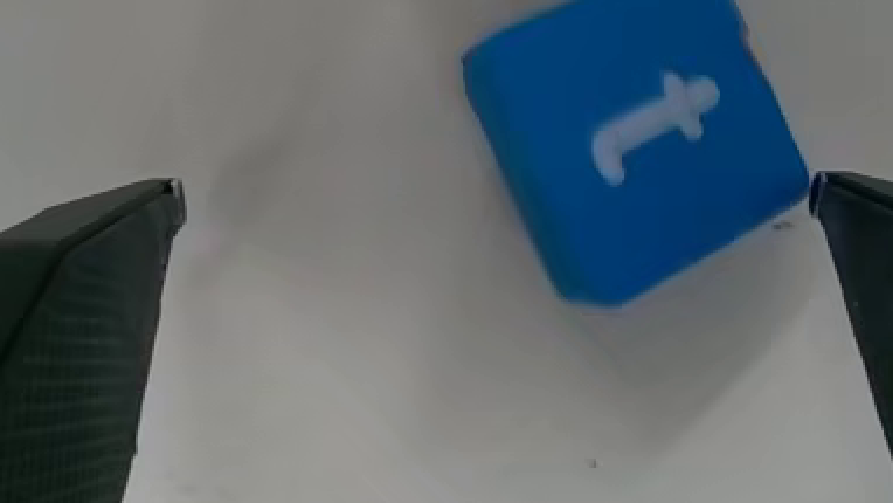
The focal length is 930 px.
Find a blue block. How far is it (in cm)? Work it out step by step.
Location: (625, 106)
Endpoints: (580, 2), (696, 260)
Apparent size = sqrt((696 - 580)^2 + (260 - 2)^2) = 283 px
Real size: about 3.4 cm
Distance = focal length * real size / apparent size = 930 * 3.4 / 283 = 11.2 cm
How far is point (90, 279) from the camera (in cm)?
7.8
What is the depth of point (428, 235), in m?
0.125
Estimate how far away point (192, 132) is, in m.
0.121
